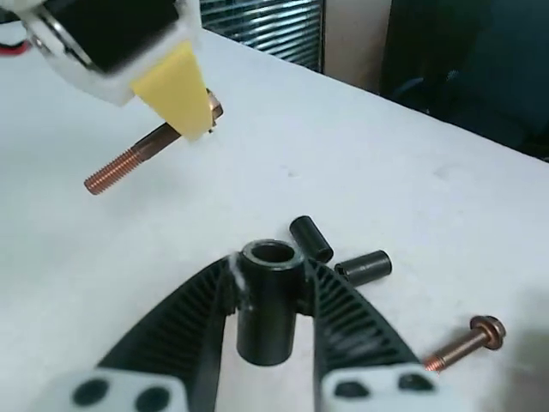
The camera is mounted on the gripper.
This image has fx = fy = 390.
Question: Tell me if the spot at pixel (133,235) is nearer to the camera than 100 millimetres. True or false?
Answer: false

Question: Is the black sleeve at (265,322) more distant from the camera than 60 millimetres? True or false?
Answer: true

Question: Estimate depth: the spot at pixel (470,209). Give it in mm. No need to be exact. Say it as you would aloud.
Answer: three hundred eight millimetres

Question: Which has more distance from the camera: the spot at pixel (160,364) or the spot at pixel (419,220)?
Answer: the spot at pixel (419,220)

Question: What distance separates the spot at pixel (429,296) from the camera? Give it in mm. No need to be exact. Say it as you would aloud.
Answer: two hundred forty-one millimetres

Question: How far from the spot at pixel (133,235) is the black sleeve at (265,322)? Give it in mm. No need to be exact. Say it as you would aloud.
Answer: one hundred seventy-seven millimetres

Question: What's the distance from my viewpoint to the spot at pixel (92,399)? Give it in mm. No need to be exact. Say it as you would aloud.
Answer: seventy-one millimetres

